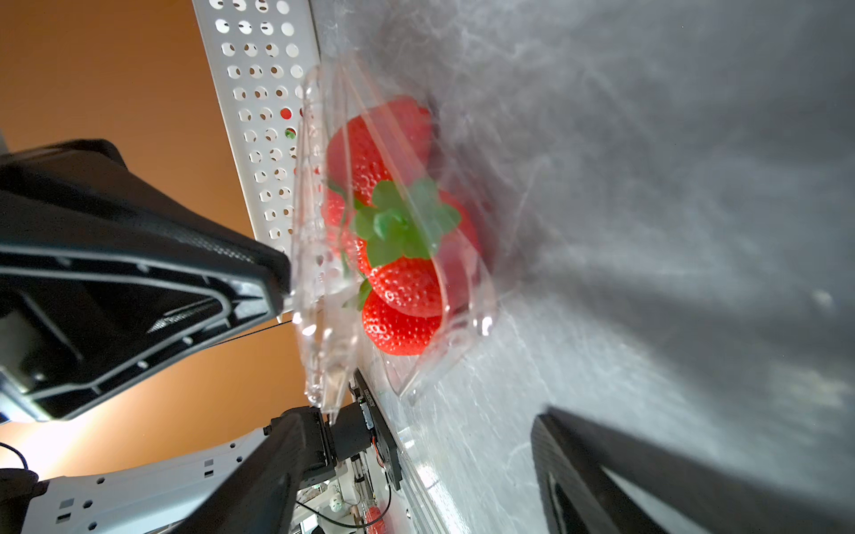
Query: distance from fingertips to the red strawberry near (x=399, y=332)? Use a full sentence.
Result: From the end effector fingertips to the red strawberry near (x=399, y=332) it is 3.0 cm.
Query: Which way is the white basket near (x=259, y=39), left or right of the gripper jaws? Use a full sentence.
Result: To reach the white basket near (x=259, y=39), the hand has to go left.
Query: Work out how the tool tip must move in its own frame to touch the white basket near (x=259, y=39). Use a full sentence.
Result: The hand-frame displacement from the fingertips to the white basket near (x=259, y=39) is 12.6 cm to the left, 12.8 cm up and 21.5 cm forward.
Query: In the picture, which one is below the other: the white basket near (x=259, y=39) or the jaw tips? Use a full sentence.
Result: The jaw tips appear below the white basket near (x=259, y=39) in the picture.
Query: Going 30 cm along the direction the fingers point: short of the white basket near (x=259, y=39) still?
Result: Nope
